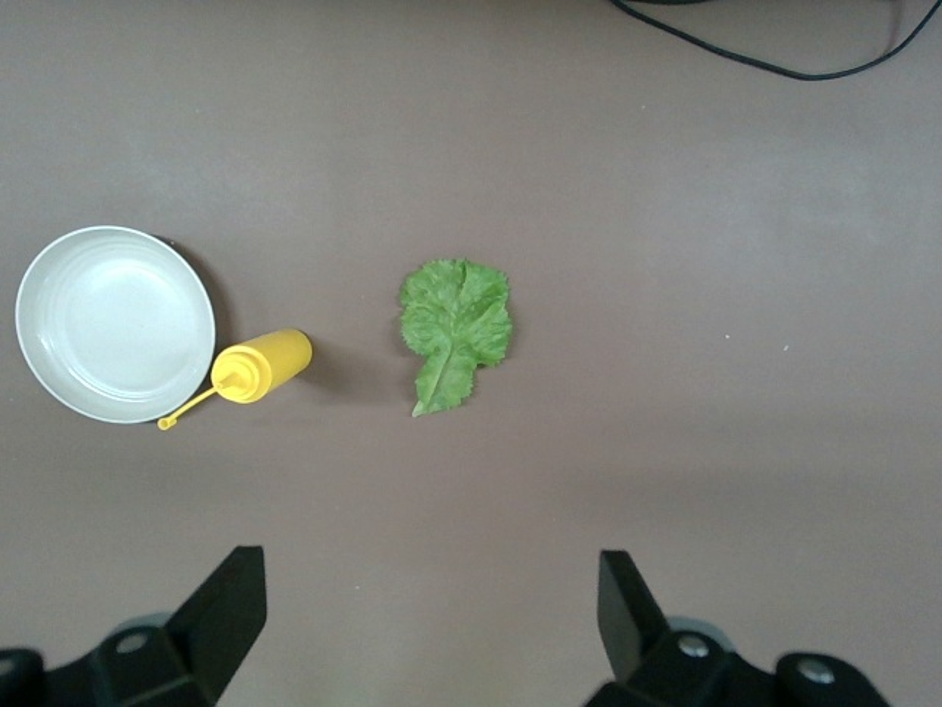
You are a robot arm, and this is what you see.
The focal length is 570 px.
(1) What is the Euclidean distance from the gripper fingertips to the green lettuce leaf, in metres? No need to be exact. Format: JSON
Solution: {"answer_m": 0.42}
(2) wrist cam says up or down from the gripper axis for the yellow squeeze bottle? Format: JSON
Solution: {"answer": "up"}
(3) Is the yellow squeeze bottle right of the gripper or left of it? Format: JSON
Solution: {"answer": "left"}
(4) With 0.7 m more along my pointing direction, would I still be short of the yellow squeeze bottle? Format: JSON
Solution: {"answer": false}
